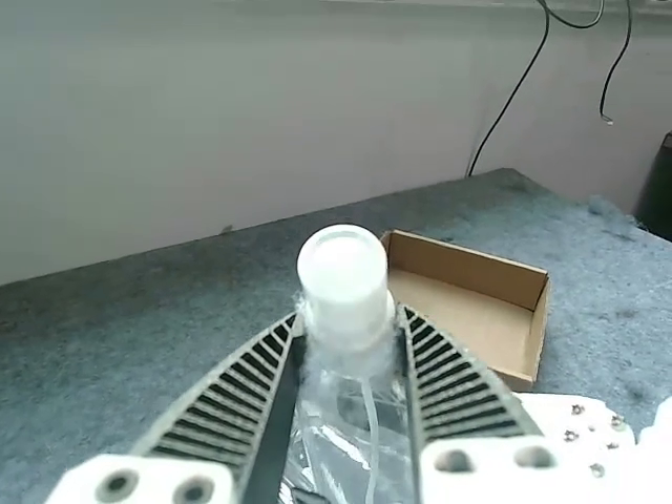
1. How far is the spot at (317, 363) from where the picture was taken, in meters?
0.126
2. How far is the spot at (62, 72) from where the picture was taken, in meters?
0.384
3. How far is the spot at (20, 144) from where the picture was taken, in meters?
0.393
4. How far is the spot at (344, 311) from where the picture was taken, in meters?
0.110
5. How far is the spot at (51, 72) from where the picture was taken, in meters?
0.380
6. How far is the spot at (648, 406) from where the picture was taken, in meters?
0.360
